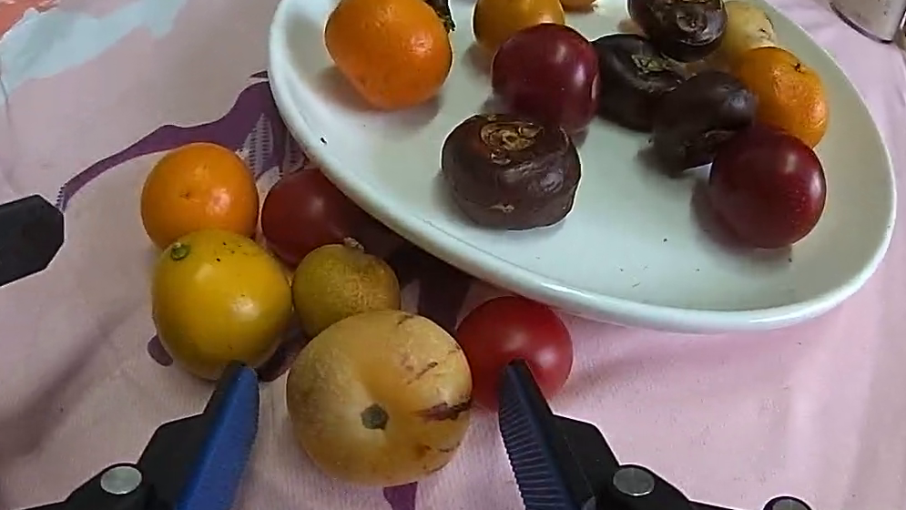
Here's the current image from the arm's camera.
<question>Is the fruit-heaped plate located at (x=632, y=257) on the right-hand or left-hand side of the small orange fruit located at (x=389, y=44) in this picture?</question>
<answer>right</answer>
<question>The small orange fruit located at (x=389, y=44) is where the pale brown fruit located at (x=379, y=392) needs to go. Does it have to move closer to the camera or farther from the camera?</question>
<answer>farther</answer>
<question>Hey, the place where the pale brown fruit located at (x=379, y=392) is: how would the fruit-heaped plate located at (x=632, y=257) have to move to get there, in the camera's left/right, up/down and forward/back? In centimeters, please. Roughly is fine.</question>
<answer>left: 8, then down: 3, then back: 5</answer>
<question>Would a 7 centimeters gap between the fingers be wide enough for the pale brown fruit located at (x=379, y=392)? Answer yes or no.</question>
<answer>yes</answer>
<question>Which vertical direction in the frame gets the pale brown fruit located at (x=379, y=392) over to the small orange fruit located at (x=389, y=44)?</question>
<answer>up</answer>
